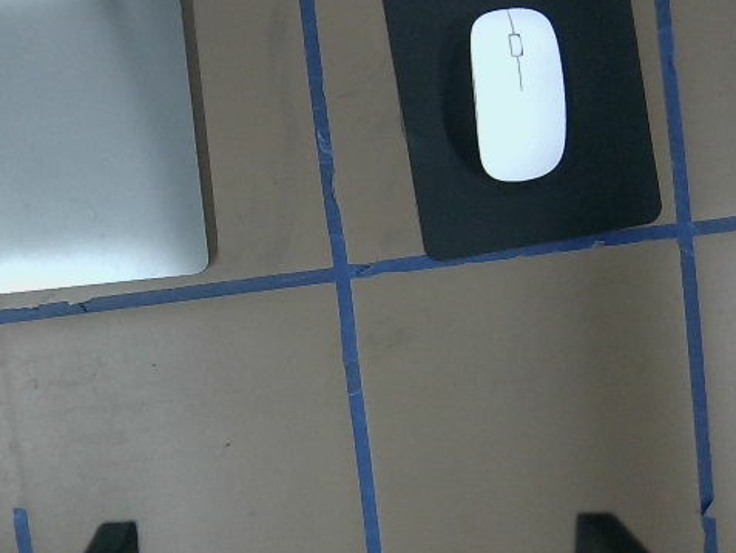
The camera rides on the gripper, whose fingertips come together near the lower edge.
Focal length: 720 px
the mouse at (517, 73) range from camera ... 463 millimetres.
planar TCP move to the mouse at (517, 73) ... Right by 128 millimetres / up by 153 millimetres.
